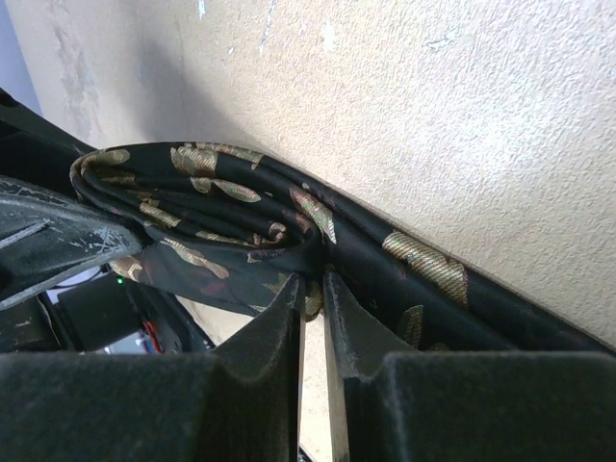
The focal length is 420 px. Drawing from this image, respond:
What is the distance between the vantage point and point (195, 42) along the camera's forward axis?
173 millimetres

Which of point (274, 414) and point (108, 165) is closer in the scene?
point (274, 414)

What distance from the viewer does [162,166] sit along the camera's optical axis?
0.171m

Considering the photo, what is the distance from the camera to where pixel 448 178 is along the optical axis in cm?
10.3

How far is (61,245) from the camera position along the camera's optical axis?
0.539ft

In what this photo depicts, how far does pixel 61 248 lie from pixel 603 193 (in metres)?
0.177

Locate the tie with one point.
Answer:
[222, 206]

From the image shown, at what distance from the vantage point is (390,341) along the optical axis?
8.5cm

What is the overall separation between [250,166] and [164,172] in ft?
0.130

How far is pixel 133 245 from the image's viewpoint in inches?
6.34

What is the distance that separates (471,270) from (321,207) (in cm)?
5.2

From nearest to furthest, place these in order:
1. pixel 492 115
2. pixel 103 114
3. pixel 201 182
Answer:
pixel 492 115
pixel 201 182
pixel 103 114

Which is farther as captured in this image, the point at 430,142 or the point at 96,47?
the point at 96,47

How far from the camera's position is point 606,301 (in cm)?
8.3

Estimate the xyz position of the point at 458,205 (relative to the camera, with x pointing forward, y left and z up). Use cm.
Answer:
(10.3, -3.8, 0.6)

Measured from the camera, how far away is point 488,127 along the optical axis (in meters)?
0.090

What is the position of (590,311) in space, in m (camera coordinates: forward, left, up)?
(0.087, -0.060, -0.017)

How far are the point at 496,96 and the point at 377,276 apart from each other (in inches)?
2.36
